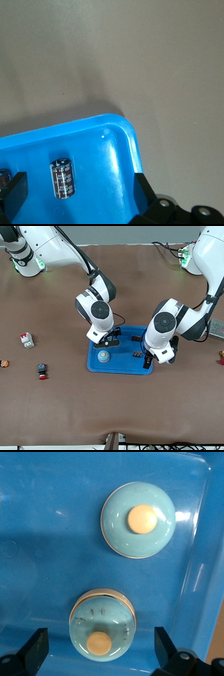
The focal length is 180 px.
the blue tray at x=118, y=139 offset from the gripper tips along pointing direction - 9.1 cm
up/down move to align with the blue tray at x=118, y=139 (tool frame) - 1.8 cm up
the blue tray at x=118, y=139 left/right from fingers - 4.8 cm right
